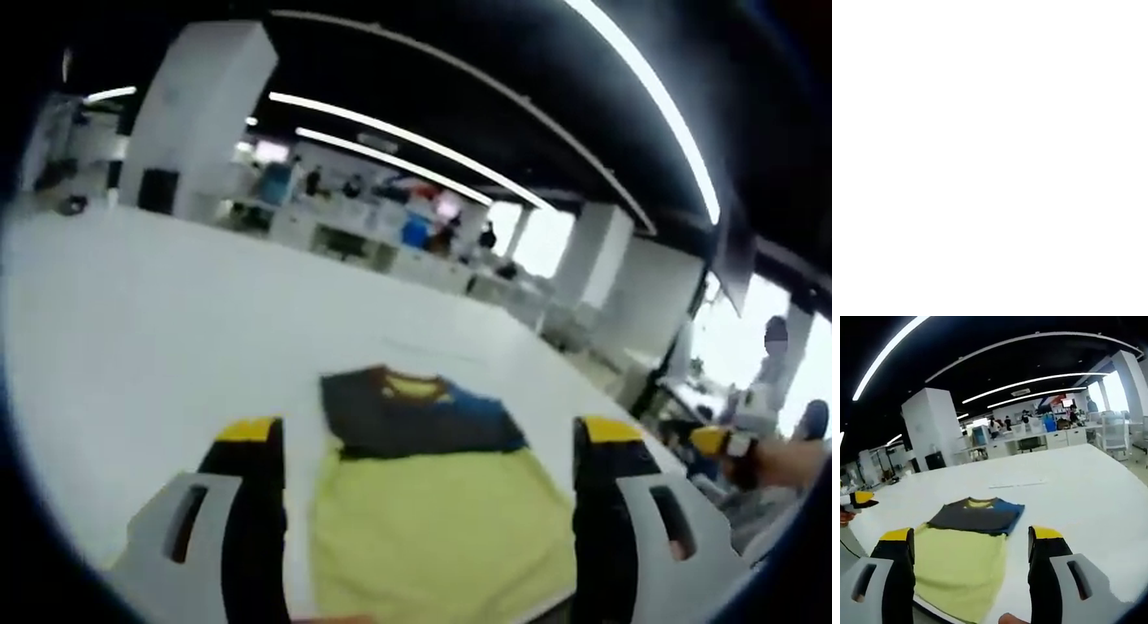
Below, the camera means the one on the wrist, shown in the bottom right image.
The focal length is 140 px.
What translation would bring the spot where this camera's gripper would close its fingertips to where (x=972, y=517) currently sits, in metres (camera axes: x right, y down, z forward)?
(-0.060, 0.108, 0.319)

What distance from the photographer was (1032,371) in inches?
148.15

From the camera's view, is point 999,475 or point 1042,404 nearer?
point 999,475

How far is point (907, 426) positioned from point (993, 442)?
8.011 feet

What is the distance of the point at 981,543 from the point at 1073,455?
31.04 inches

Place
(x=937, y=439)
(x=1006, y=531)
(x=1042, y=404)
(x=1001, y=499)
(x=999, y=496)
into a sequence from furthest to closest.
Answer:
(x=1042, y=404), (x=937, y=439), (x=999, y=496), (x=1001, y=499), (x=1006, y=531)

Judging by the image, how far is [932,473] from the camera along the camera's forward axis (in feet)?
4.576

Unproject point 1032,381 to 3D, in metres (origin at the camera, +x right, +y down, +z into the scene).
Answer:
(1.632, -3.391, 4.319)

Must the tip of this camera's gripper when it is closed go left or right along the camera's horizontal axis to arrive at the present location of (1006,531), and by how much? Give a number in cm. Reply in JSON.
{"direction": "right", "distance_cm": 4.8}

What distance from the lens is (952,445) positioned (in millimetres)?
3275

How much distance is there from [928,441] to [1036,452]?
108.42 inches

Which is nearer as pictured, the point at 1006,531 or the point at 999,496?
the point at 1006,531

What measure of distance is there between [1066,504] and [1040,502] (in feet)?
0.313

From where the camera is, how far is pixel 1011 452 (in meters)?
2.844

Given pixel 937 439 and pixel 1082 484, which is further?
pixel 937 439

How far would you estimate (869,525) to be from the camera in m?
0.473

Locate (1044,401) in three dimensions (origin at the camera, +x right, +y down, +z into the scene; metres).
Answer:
(2.666, -3.376, 5.916)

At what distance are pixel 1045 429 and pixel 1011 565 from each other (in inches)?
100.24

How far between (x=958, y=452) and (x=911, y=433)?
4.991 ft

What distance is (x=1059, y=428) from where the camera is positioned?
2.204m

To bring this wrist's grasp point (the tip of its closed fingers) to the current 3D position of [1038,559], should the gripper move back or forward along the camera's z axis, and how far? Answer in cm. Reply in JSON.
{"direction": "back", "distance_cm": 5.7}

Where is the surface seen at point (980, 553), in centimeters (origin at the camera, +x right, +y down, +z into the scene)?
(-2.5, 20.5, 29.1)

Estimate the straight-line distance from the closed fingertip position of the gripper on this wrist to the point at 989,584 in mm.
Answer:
181

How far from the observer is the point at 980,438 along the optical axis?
8.710 feet

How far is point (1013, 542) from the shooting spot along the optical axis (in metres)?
0.308

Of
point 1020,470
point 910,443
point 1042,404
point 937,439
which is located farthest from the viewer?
point 1042,404

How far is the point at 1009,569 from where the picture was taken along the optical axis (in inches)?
9.15
